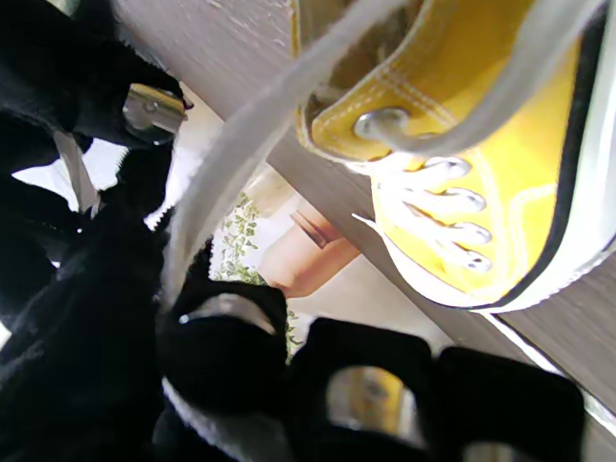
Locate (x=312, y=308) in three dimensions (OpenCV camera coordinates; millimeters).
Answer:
(2, 86, 508)

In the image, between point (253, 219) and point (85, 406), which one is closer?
point (85, 406)

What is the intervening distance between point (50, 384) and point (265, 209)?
49.5 cm

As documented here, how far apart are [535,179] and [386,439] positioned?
0.071 metres

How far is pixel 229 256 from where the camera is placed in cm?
55.1

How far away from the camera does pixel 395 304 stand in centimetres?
49.1

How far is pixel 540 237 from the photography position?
132mm

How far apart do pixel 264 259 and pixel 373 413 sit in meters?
0.460

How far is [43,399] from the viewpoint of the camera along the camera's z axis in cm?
7.3

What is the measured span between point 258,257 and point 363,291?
0.419 feet

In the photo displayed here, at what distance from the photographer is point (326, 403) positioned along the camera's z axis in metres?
0.084

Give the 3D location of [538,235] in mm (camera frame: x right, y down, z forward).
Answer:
(59, 1, 132)

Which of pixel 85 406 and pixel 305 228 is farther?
pixel 305 228

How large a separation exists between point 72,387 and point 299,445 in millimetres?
42

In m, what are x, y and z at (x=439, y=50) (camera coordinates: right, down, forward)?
(0.024, -0.034, 0.093)

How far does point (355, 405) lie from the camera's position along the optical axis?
85 mm

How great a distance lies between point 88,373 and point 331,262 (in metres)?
0.445

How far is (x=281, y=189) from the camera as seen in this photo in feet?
1.880

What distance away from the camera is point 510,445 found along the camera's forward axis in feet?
0.283

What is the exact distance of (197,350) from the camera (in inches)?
3.33
